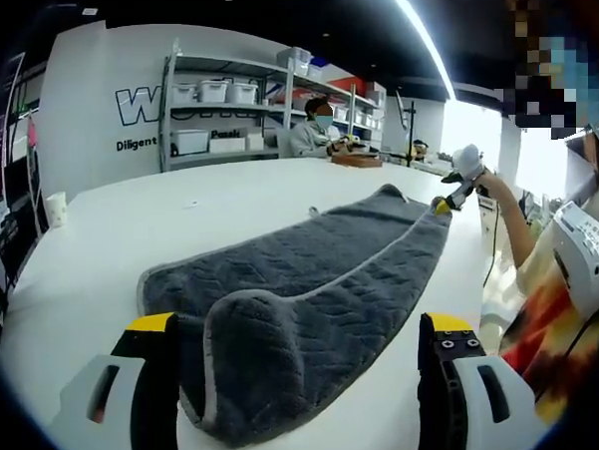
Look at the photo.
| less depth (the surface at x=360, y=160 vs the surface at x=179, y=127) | The surface at x=360, y=160. |
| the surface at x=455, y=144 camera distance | 3.94 m. |
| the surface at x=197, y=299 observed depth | 0.19 m. |
